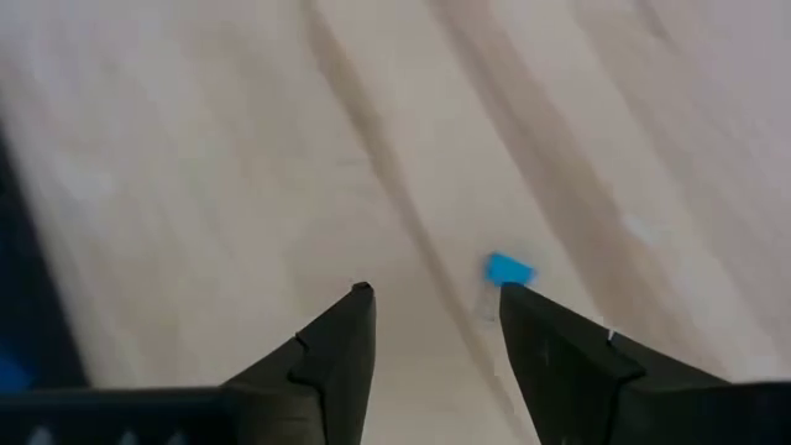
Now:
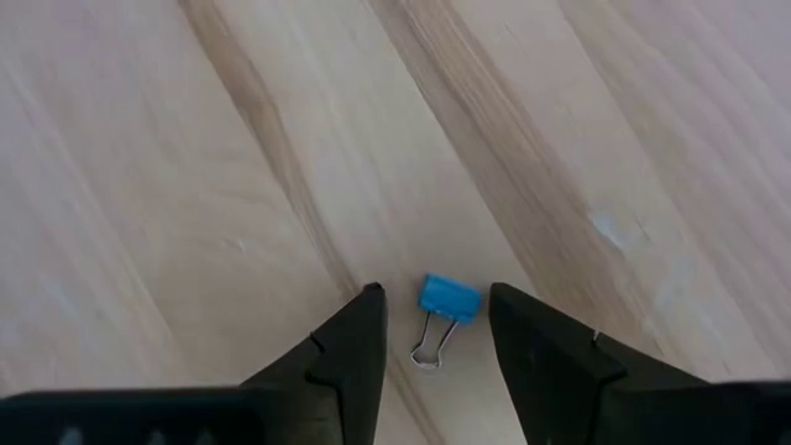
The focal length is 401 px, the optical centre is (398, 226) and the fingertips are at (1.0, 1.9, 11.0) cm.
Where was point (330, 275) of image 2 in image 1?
[418, 251]
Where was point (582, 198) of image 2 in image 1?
[611, 201]
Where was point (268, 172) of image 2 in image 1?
[376, 176]
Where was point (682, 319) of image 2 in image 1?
[694, 299]
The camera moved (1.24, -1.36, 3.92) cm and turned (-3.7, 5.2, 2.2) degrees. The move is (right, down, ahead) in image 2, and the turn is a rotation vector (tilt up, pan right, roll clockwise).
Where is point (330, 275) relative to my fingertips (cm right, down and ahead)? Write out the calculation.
Match in image 1: (418, 251)
Lens distortion: small
Without the rotation = (418, 251) rotated by (3.7, -5.2, -2.2) degrees = (382, 225)
Shift in x = 382 − 330 = 52 px
Pixels from centre = 382 − 398 = -16 px
Depth = (focal length × move right − pixels from centre × move ahead) ÷ shift = (401 × 1.24 − (-16) × 3.92) ÷ 52 = (497.24 − (-62.72)) ÷ 52 = 559.96 ÷ 52 = 10.8 cm
Right of the camera = (x − centre x) × depth ÷ focal length = (330 − 398) × 10.8 ÷ 401 = -1.8 cm
Down from the camera = (y − centre y) × depth ÷ focal length = (275 − 226) × 10.8 ÷ 401 = 1.3 cm
Offset = (right, down, depth) − fingertips = (-1.8, 1.3, 10.8) − (1.0, 1.9, 11.0) = (-2.8, -0.6, -0.2) cm
Between the fingers? maybe
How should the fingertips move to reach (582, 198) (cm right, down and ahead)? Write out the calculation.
Match in image 1: (611, 201)
Lens distortion: small
Without the rotation = (611, 201) rotated by (3.7, -5.2, -2.2) degrees = (566, 169)
Shift in y = 169 − 198 = -29 px
Pixels from centre = 169 − 226 = -57 px
Depth = (focal length × move down − pixels from centre × move ahead) ÷ shift = (401 × (-1.36) − (-57) × 3.92) ÷ (-29) = (-545.36 − (-223.44)) ÷ (-29) = -321.92 ÷ (-29) = 11.1 cm
Right of the camera = (x − centre x) × depth ÷ focal length = (582 − 398) × 11.1 ÷ 401 = 5.1 cm
Down from the camera = (y − centre y) × depth ÷ focal length = (198 − 226) × 11.1 ÷ 401 = -0.8 cm
Offset = (right, down, depth) − fingertips = (5.1, -0.8, 11.1) − (1.0, 1.9, 11.0) = (4.1, -2.7, 0.1) cm
Between the fingers? no
